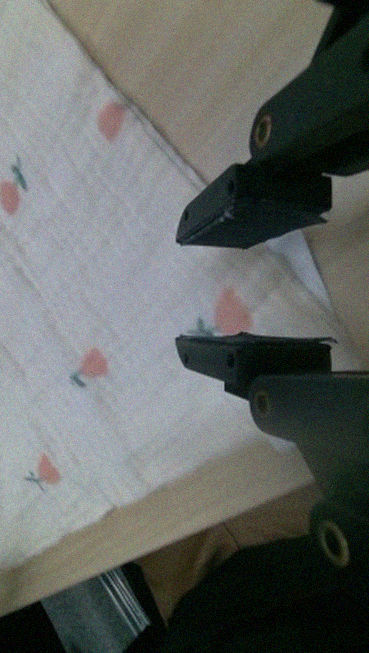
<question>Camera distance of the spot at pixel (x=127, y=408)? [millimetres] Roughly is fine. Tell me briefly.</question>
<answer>The depth is 171 millimeters.</answer>
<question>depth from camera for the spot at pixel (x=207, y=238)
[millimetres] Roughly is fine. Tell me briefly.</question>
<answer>I'd estimate 93 millimeters.</answer>
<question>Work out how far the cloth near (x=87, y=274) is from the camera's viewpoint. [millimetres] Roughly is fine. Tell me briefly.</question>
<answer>Close to 168 millimeters.</answer>
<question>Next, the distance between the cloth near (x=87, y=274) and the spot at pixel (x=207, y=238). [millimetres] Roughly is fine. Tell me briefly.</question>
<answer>Straight line: 92 millimeters.</answer>
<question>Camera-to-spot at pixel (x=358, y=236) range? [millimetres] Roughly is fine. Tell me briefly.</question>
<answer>Looks like 114 millimeters.</answer>
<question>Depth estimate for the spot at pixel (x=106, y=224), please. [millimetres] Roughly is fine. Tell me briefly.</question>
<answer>158 millimeters.</answer>
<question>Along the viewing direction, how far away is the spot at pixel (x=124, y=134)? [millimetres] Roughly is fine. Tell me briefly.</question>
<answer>Approximately 146 millimeters.</answer>
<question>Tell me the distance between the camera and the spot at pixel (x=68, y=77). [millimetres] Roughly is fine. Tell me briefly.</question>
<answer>About 153 millimeters.</answer>
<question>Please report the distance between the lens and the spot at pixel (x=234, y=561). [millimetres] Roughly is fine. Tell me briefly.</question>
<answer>238 millimeters from the camera.</answer>
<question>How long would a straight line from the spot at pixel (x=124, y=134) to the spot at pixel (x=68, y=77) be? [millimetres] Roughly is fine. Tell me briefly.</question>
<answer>approx 40 millimeters</answer>
